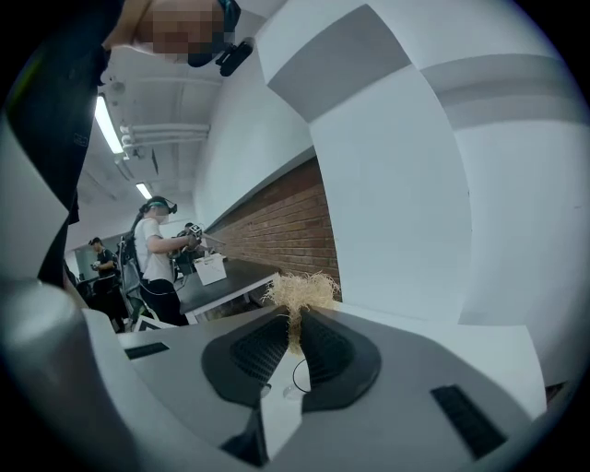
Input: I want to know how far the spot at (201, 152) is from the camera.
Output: 199.8 centimetres
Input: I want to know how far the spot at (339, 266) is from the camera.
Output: 48.2 centimetres
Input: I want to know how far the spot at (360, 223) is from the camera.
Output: 38.9 centimetres
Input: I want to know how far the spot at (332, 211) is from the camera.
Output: 45.5 centimetres
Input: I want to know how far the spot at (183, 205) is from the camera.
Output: 374.0 centimetres
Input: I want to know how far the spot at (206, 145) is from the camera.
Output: 165.5 centimetres
